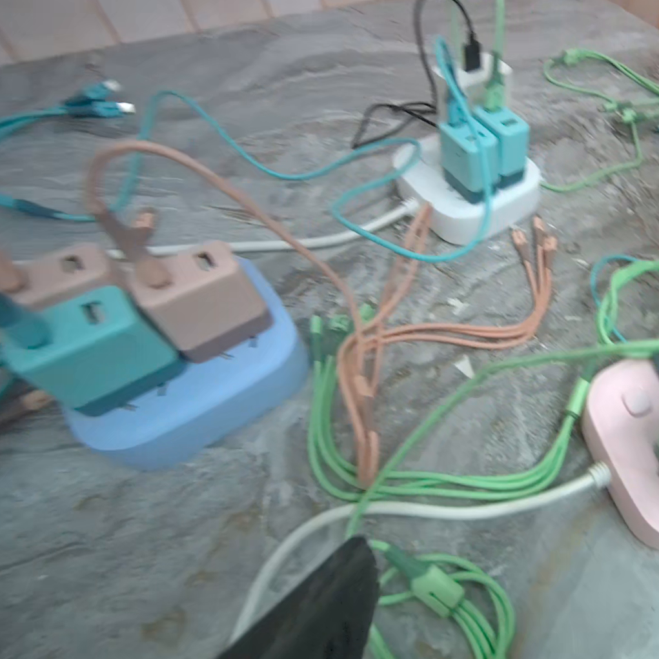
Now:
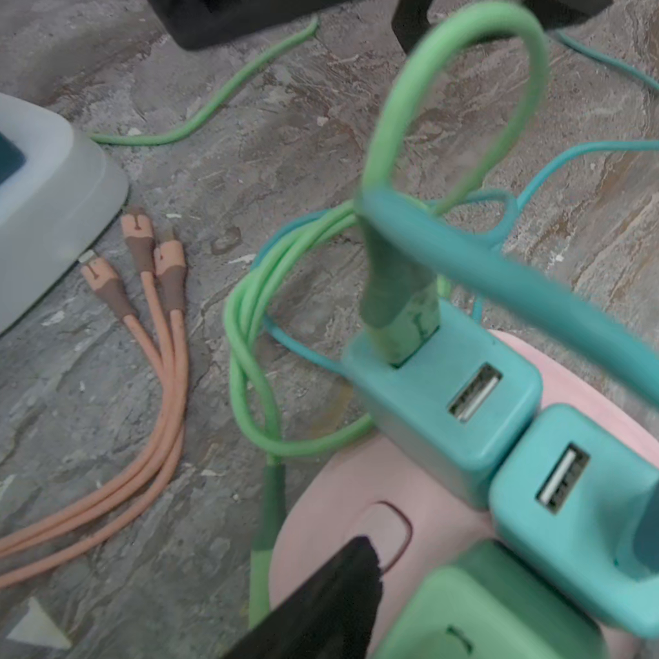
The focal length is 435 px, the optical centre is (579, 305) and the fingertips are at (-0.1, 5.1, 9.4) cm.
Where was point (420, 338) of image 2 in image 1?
out of view
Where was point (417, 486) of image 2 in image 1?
[658, 391]
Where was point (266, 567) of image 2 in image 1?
[582, 390]
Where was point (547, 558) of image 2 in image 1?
out of view
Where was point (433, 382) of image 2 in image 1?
out of view
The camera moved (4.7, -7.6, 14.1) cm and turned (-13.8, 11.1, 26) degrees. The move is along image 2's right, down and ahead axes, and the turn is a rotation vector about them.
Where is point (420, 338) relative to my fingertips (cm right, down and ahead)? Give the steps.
Match in image 1: out of view, so can't triangulate
Depth by eye: about 9.0 cm
Right of the camera = (x - centre x) * depth / focal length = (420 - 579) * 9.0 / 435 = -3.3 cm
Down from the camera = (y - centre y) * depth / focal length = (338 - 305) * 9.0 / 435 = 0.7 cm
From the fingertips = (right, down, depth) - fingertips = (-3.3, 0.7, 9.0) - (-0.1, 5.1, 9.4) = (-3.2, -4.4, -0.4) cm
Is that point where the fingertips would close? no
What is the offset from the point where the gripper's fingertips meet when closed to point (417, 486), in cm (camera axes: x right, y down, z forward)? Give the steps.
Match in image 1: (658, 391)
Lens distortion: small
Without the rotation = (658, 391) rotated by (13.8, -11.1, -26) degrees = (580, 264)
Disparity in y = 264 - 486 = -222 px
Pixels from centre = 264 - 305 = -41 px
Depth = (focal length * move down - pixels from centre * move ahead) / disparity = (435 * (-7.6) - (-41) * 14.1) / (-222) = (-3306 - (-578.1)) / (-222) = -2727.9 / (-222) = 12.3 cm
Right of the camera: about -4.6 cm
Down from the camera: about 4.8 cm
From the fingertips = (right, down, depth) - fingertips = (-4.6, 4.8, 12.3) - (-0.1, 5.1, 9.4) = (-4.5, -0.3, 2.9) cm
Is that point where the fingertips would close? no
